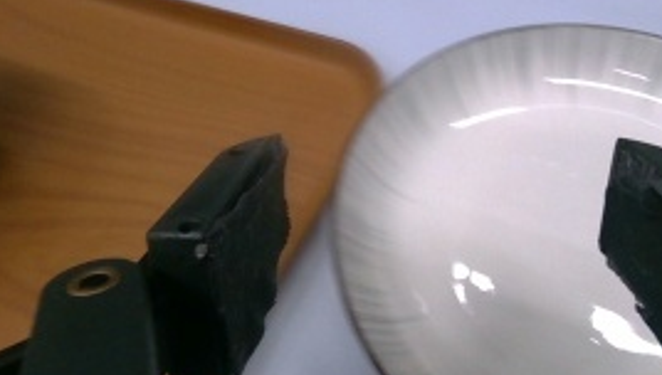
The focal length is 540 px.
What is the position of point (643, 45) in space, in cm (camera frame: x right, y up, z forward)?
(13.0, 5.9, 20.7)

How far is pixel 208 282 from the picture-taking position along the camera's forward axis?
0.234 feet

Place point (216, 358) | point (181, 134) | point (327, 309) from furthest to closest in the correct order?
point (181, 134), point (327, 309), point (216, 358)

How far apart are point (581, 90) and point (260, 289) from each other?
18.4 cm

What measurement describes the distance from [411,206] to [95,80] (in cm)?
17.4

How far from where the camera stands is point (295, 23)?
0.944 ft

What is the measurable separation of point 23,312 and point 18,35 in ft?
0.555

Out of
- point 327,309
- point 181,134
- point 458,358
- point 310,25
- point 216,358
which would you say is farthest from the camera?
point 310,25

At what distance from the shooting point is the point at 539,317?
0.177 meters

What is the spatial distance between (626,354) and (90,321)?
0.163m

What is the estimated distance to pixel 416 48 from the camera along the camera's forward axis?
0.267 m

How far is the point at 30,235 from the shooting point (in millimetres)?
225

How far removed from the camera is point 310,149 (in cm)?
23.5

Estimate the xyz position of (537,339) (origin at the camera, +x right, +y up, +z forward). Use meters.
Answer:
(0.068, -0.050, 0.173)

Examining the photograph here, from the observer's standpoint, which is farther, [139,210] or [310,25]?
[310,25]

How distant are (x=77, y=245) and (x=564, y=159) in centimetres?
19.5

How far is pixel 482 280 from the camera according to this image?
0.613ft

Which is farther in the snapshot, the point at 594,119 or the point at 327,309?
the point at 594,119

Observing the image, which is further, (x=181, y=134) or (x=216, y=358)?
(x=181, y=134)

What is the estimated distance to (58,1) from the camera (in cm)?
31.8

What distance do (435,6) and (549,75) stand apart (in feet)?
0.302

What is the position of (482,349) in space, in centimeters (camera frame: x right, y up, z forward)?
(4.9, -5.2, 17.3)

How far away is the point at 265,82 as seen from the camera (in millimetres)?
261
